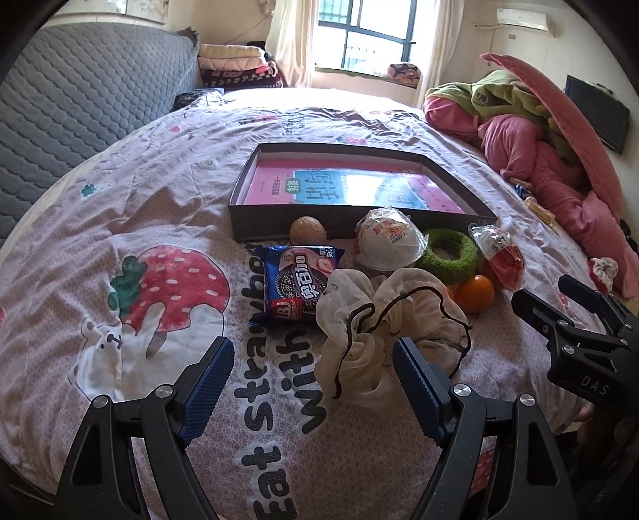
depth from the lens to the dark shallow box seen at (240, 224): 0.217 m
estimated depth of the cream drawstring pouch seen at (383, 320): 0.121 m
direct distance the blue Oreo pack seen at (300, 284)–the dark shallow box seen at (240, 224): 0.095 m
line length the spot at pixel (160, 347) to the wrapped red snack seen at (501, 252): 0.280 m
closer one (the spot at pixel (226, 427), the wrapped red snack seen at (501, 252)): the spot at pixel (226, 427)
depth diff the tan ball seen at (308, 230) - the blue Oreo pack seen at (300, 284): 0.034 m
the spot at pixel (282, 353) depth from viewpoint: 0.152 m
